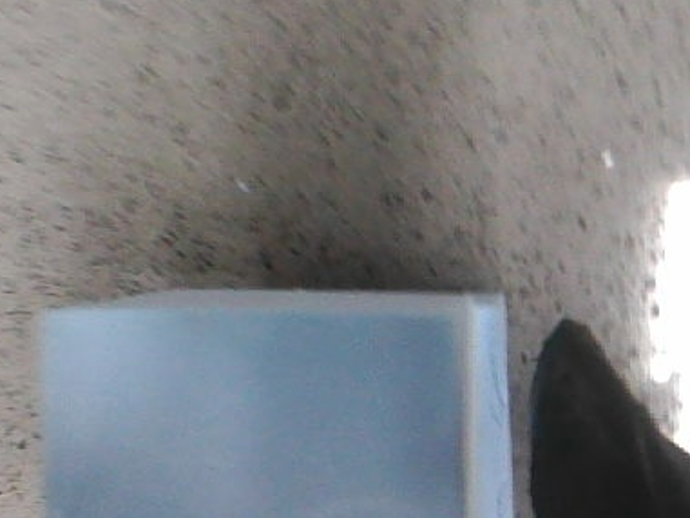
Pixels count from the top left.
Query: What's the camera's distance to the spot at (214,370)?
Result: It's roughly 11.4 cm from the lens.
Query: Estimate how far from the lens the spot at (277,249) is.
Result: It's about 23.4 cm away.
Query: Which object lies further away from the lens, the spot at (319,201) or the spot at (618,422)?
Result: Probably the spot at (319,201).
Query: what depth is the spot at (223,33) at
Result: 23.7 cm.
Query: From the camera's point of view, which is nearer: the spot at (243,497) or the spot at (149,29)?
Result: Closer: the spot at (243,497)
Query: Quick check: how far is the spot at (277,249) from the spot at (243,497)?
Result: I'd say 12.5 cm.
